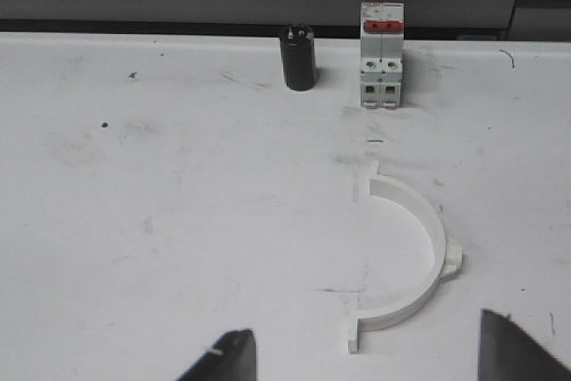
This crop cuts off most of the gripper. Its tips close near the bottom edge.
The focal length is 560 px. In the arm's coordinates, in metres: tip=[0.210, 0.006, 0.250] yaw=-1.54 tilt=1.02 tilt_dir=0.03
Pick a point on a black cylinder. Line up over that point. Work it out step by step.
Black cylinder: pixel (297, 36)
Going straight down, the gripper lands: below the picture
Error right in the picture ≈ -0.059 m
Error up in the picture ≈ 0.364 m
Picture right, in the arm's axes = (cos(yaw), sin(yaw)) = (cos(-1.54), sin(-1.54)) = (0.031, -1.000)
Picture up, in the arm's axes = (-sin(yaw), cos(yaw)) = (1.000, 0.031)
Move = error right · picture right + error up · picture up = -0.059 · (0.031, -1.000) + 0.364 · (1.000, 0.031) = (0.362, 0.070) m
Goal = tip + move = (0.210, 0.006) + (0.362, 0.070) = (0.572, 0.076) m
Length of the move = √(0.362² + 0.070²) = 0.369 m
Lined up before moving (within 0.02 m)? 0.369 ≥ 0.02, so no
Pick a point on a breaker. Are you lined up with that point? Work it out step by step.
Breaker: pixel (382, 19)
Going straight down, the gripper lands: below the picture
Error right in the picture ≈ 0.013 m
Error up in the picture ≈ 0.361 m
Picture right, in the arm's axes = (cos(yaw), sin(yaw)) = (cos(-1.54), sin(-1.54)) = (0.031, -1.000)
Picture up, in the arm's axes = (-sin(yaw), cos(yaw)) = (1.000, 0.031)
Move = error right · picture right + error up · picture up = 0.013 · (0.031, -1.000) + 0.361 · (1.000, 0.031) = (0.361, -0.002) m
Goal = tip + move = (0.210, 0.006) + (0.361, -0.002) = (0.571, 0.004) m
Length of the move = √(0.361² + (-0.002)²) = 0.361 m
Lined up (within 0.02 m)? 0.361 ≥ 0.02, so no
